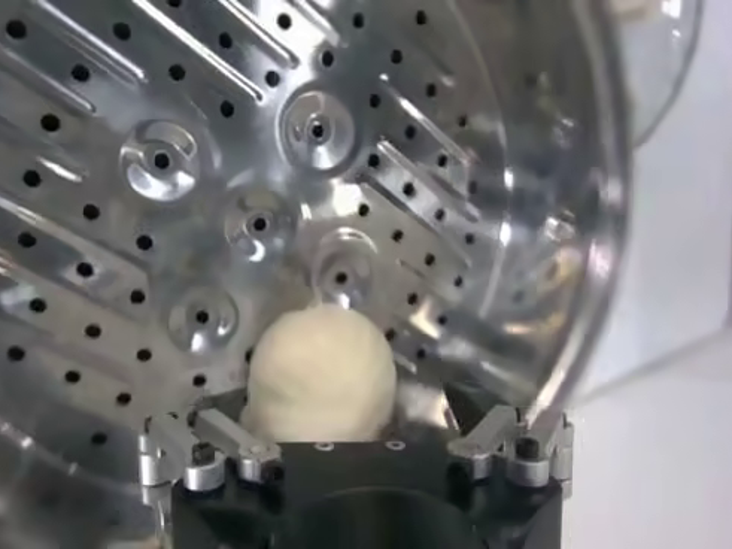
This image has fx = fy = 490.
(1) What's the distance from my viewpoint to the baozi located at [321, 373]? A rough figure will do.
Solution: roughly 24 cm
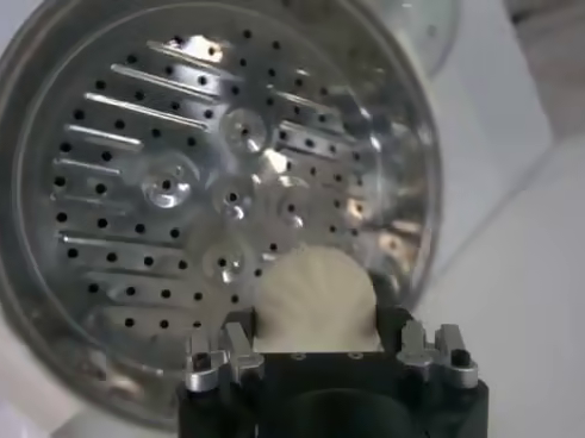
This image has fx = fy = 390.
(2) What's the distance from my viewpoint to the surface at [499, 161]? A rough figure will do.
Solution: roughly 64 cm
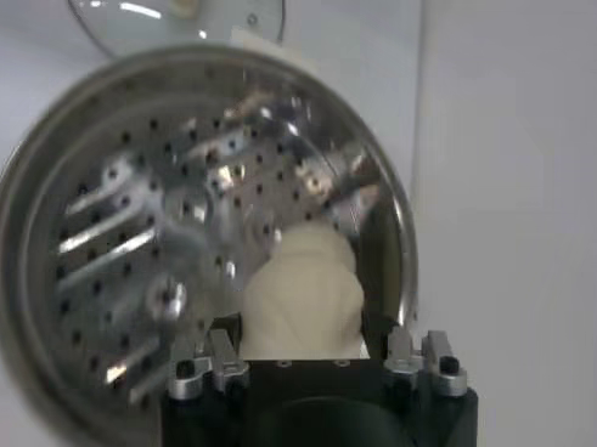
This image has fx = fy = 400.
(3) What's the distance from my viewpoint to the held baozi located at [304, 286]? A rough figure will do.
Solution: roughly 23 cm
